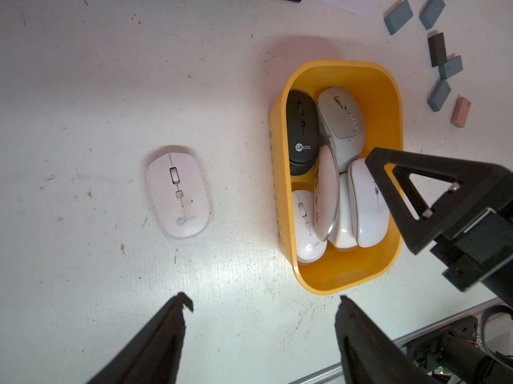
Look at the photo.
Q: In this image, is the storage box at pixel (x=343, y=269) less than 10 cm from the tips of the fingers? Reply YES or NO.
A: NO
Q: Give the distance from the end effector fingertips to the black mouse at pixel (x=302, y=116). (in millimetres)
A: 220 mm
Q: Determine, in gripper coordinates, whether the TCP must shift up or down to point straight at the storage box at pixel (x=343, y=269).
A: Down
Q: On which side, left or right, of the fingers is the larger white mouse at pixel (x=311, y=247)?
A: Right
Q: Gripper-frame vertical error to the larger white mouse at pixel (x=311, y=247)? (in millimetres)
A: 99 mm down
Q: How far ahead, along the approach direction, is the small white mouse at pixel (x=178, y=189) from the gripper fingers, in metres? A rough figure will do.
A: 0.14 m
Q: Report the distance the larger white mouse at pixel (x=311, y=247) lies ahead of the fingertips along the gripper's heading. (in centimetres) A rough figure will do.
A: 15 cm
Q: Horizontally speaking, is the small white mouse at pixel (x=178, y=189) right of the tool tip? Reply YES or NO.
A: NO
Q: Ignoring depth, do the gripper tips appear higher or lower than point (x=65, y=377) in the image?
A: Higher
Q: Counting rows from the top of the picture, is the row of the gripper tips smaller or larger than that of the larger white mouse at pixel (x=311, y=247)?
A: Larger
